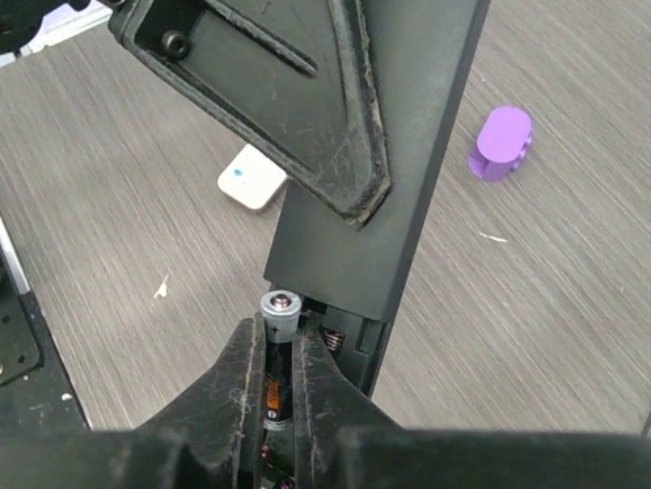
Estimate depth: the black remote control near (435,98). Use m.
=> 0.139 meters
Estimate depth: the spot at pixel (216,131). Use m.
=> 0.553 meters
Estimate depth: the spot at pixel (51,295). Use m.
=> 0.478 meters
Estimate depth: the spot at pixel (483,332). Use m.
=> 0.472 meters
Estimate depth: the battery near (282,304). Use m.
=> 0.139 meters
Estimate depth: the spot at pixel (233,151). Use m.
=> 0.543 meters
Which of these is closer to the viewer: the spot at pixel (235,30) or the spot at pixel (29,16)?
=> The spot at pixel (235,30)
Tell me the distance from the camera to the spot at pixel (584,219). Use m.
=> 0.518 meters
